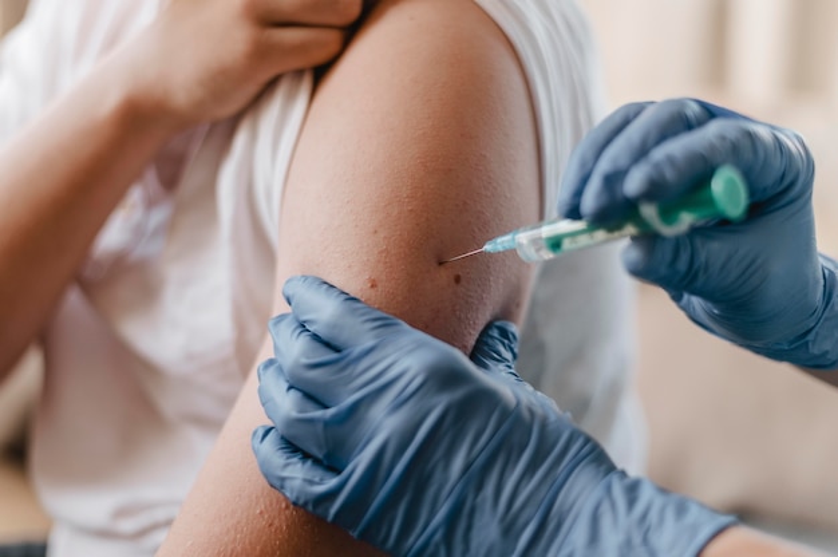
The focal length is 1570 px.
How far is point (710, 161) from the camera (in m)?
0.62
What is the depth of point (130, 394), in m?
0.88
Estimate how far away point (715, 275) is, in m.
0.69
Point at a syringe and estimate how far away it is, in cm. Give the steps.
Location: (636, 224)
Endpoints: (443, 261), (746, 194)
Size in the image = √((746 − 443)² + (261 − 194)²) = 310 px
True size ≈ 12.0 cm
Distance from the camera = focal length × true size ÷ size in the image = 1570 × 12.0 ÷ 310 = 60.8 cm
